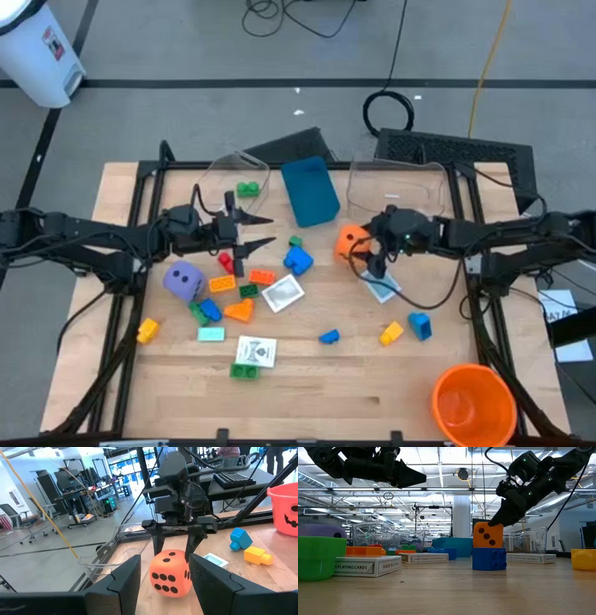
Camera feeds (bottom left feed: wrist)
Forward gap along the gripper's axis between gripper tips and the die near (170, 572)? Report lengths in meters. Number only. 0.159
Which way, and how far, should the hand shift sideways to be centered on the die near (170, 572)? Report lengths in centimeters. right 3.1
